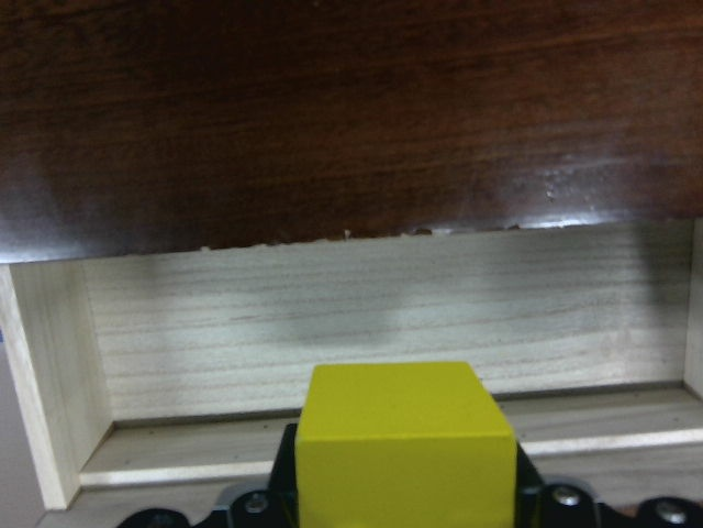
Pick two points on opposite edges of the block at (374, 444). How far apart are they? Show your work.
Actual size ~ 5.0 cm
Opposite edges: (296, 444), (515, 444)
Apparent size = 515 - 296 = 219 px
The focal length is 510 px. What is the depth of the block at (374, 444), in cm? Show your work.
Depth = focal length * actual size / apparent size = 510 * 5.0 / 219 = 11.6 cm
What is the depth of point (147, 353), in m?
0.268
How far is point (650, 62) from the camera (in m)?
0.153
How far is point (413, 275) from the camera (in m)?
0.258
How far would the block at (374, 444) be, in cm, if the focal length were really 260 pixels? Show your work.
Depth = focal length * actual size / apparent size = 260 * 5.0 / 219 = 5.9 cm
